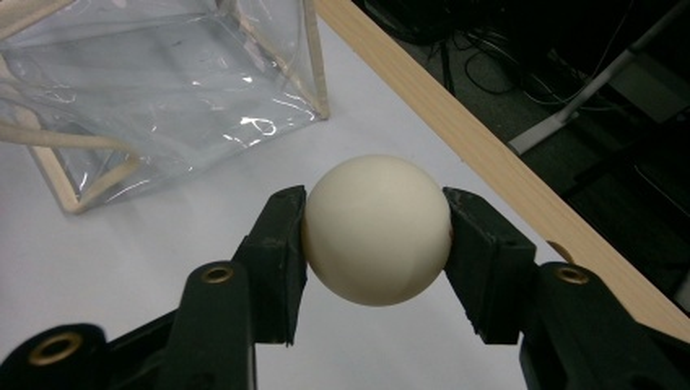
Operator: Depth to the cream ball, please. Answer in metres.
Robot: 0.081 m
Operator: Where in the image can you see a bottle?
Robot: I can't see the bottle here.
